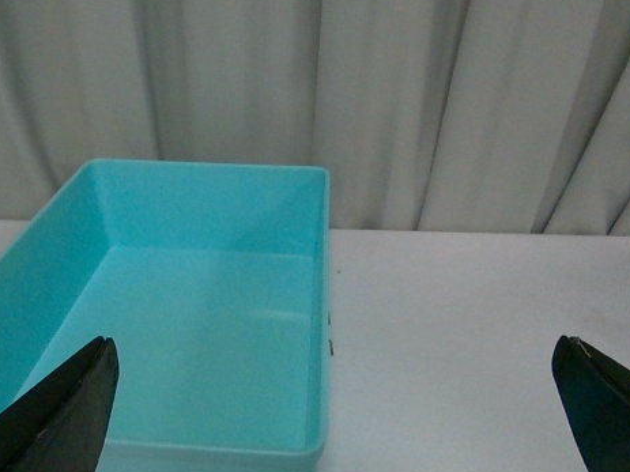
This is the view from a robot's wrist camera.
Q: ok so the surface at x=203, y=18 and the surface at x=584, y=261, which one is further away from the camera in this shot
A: The surface at x=584, y=261.
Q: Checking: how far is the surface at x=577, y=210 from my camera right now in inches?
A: 24.5 inches.
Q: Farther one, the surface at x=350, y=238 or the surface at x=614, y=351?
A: The surface at x=350, y=238.
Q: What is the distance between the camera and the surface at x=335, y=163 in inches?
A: 22.7 inches.
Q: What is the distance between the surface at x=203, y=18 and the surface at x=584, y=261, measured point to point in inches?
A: 18.4 inches.
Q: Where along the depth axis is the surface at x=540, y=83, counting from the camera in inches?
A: 20.4 inches.
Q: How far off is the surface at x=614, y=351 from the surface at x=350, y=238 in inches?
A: 10.7 inches.
